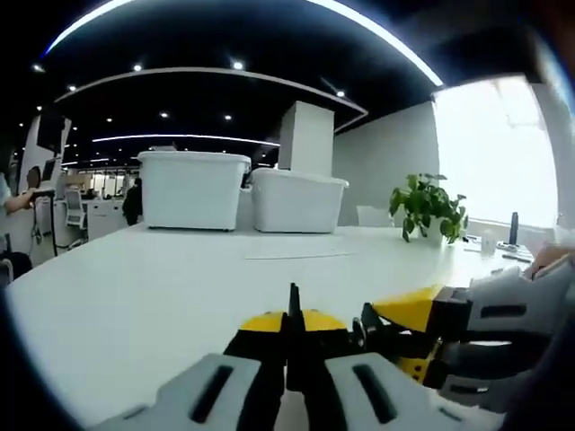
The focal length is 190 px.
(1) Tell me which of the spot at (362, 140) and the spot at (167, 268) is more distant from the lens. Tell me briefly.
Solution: The spot at (362, 140) is further.
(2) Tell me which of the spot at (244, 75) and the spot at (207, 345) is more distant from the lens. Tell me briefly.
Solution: The spot at (244, 75) is further.
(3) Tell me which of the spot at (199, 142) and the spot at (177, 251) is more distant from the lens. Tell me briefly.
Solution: The spot at (199, 142) is further.
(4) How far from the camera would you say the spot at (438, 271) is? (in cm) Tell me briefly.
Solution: I'd estimate 33.4 cm.
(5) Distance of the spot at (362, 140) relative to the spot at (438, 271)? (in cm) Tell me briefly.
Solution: ~371.1 cm
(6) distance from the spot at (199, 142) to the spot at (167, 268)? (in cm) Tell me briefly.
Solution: About 556.9 cm, straight-line.
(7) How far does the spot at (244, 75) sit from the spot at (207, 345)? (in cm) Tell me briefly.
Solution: I get 312.3 cm.
